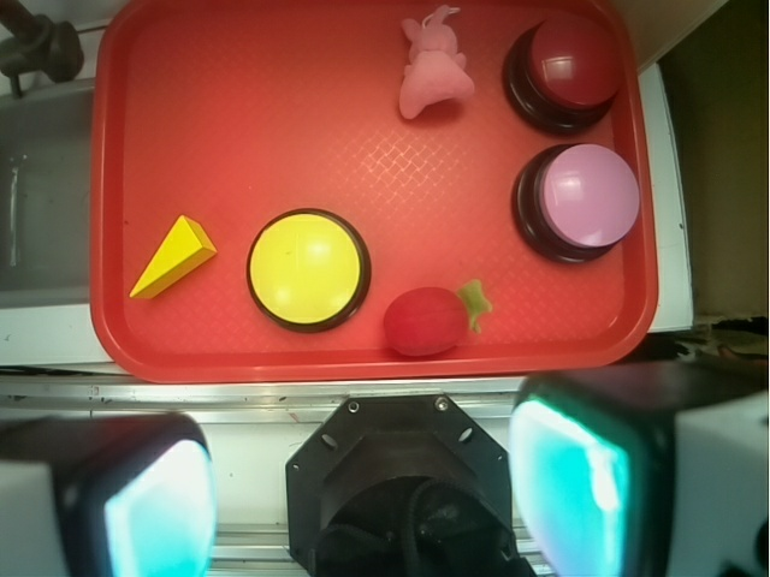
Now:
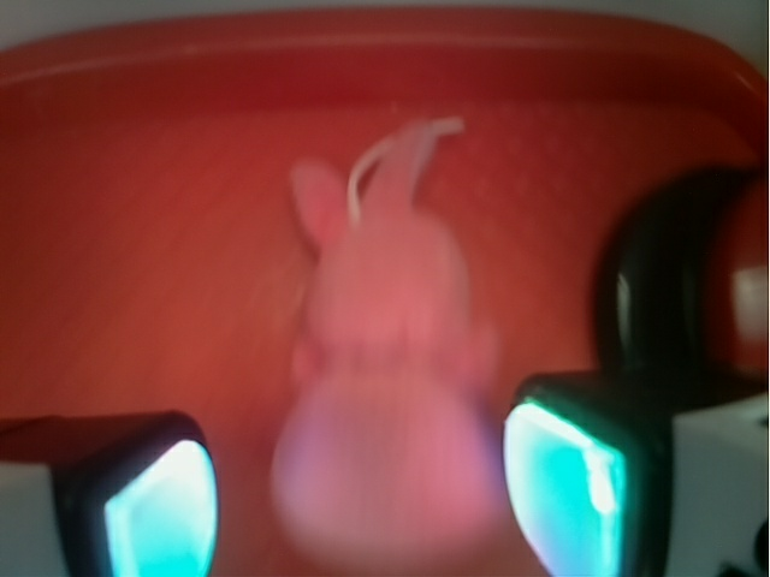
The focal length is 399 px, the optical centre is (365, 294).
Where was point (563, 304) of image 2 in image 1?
[493, 71]
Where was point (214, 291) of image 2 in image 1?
[376, 60]
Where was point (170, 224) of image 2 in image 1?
[361, 39]
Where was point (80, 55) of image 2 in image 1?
out of view
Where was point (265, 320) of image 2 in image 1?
[392, 69]
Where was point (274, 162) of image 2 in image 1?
[396, 21]
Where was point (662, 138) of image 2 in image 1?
[538, 19]
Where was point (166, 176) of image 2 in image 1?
[360, 24]
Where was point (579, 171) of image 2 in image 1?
[503, 29]
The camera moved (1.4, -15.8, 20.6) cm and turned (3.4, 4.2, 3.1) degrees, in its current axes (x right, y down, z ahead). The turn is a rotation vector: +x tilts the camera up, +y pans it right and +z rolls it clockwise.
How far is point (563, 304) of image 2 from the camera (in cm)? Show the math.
Same point in image 1: (493, 71)
Lens distortion: small
Corrected for the turn = (493, 71) rotated by (-3.4, -4.2, -3.1) degrees = (447, 100)
Shift in y = 100 - 304 = -204 px
Pixels from centre = 100 - 294 = -194 px
Depth = (focal length · move down - pixels from centre · move ahead) / shift = (399 · (-15.8) - (-194) · 20.6) / (-204) = (-6304.2 - (-3996.4)) / (-204) = -2307.8 / (-204) = 11.3 cm
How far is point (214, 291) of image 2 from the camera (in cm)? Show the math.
Same point in image 1: (376, 60)
Lens distortion: small
Corrected for the turn = (376, 60) rotated by (-3.4, -4.2, -3.1) degrees = (335, 91)
Shift in y = 91 - 291 = -200 px
Pixels from centre = 91 - 294 = -203 px
Depth = (focal length · move down - pixels from centre · move ahead) / shift = (399 · (-15.8) - (-203) · 20.6) / (-200) = (-6304.2 - (-4181.8)) / (-200) = -2122.4 / (-200) = 10.6 cm
